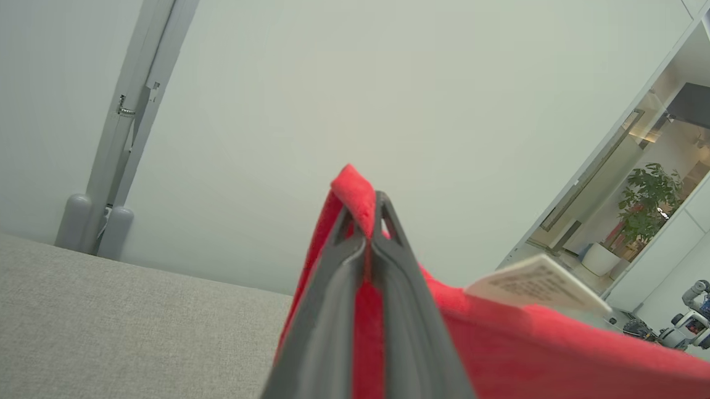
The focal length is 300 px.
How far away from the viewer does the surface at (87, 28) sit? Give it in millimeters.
397
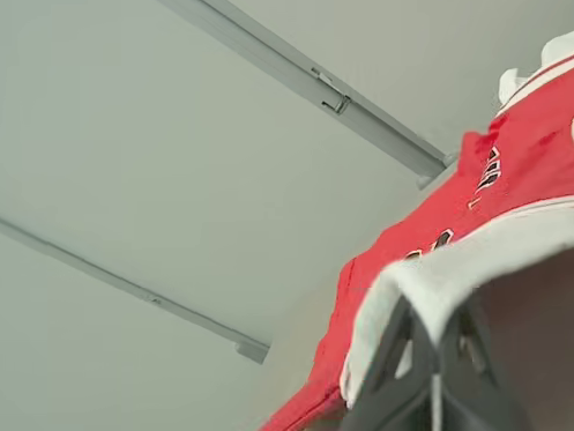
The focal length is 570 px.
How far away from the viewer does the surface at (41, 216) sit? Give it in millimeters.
1420
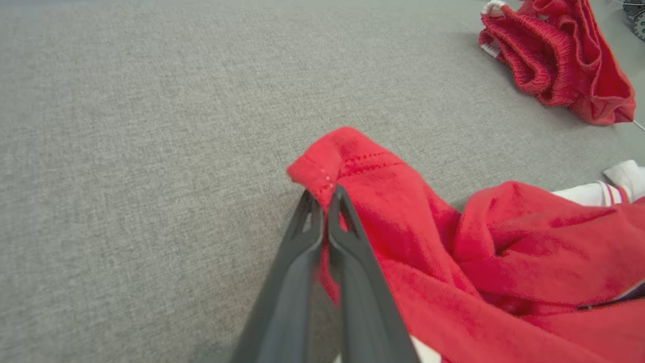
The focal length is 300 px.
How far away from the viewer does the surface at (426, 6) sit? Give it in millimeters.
314
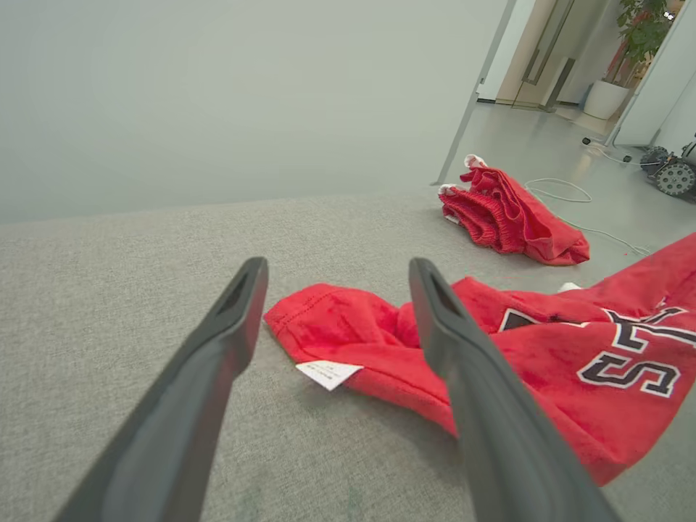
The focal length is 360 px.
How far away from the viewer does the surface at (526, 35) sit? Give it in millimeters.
2970
